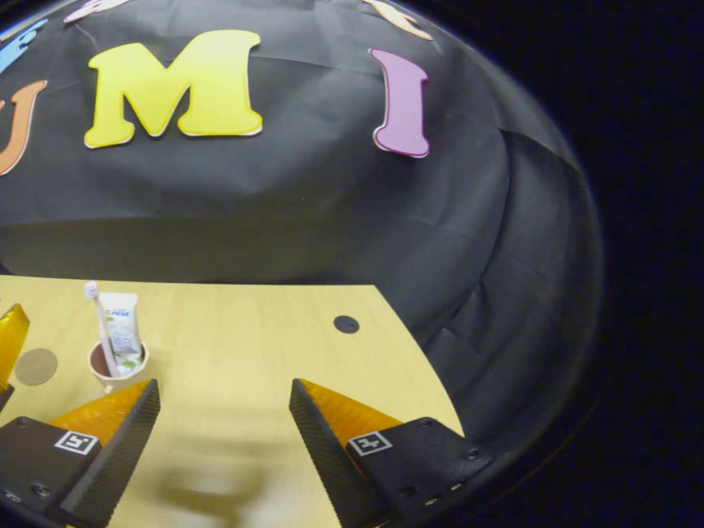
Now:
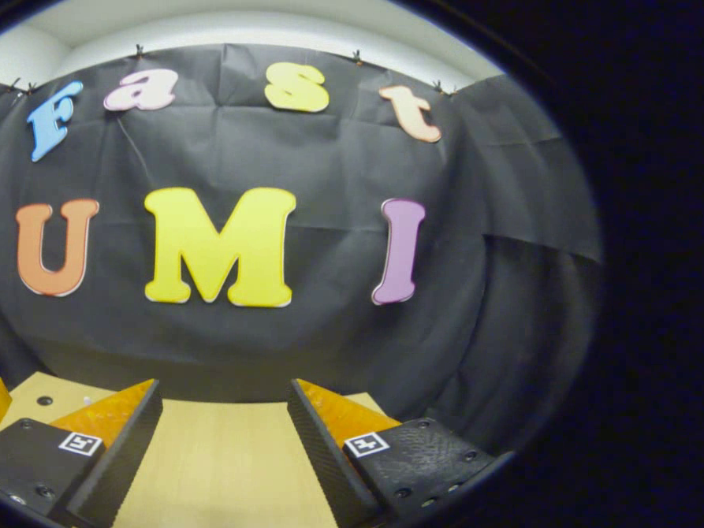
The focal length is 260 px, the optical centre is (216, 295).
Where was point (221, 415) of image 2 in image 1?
[180, 291]
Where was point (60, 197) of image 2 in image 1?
[12, 90]
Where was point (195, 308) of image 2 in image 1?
[141, 147]
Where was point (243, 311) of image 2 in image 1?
[200, 145]
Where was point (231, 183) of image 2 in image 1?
[184, 32]
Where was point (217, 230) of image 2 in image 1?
[165, 66]
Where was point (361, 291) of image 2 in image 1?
[358, 128]
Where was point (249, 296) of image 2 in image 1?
[205, 124]
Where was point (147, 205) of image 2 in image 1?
[91, 64]
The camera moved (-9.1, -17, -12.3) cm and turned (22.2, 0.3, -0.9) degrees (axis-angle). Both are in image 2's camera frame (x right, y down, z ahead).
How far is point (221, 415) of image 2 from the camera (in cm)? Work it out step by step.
In image 1: (180, 291)
Lens distortion: too large to triangulate
Depth ≈ 62.7 cm
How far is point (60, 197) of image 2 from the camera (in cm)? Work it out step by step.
In image 1: (12, 90)
Lens distortion: too large to triangulate
Depth ≈ 61.5 cm
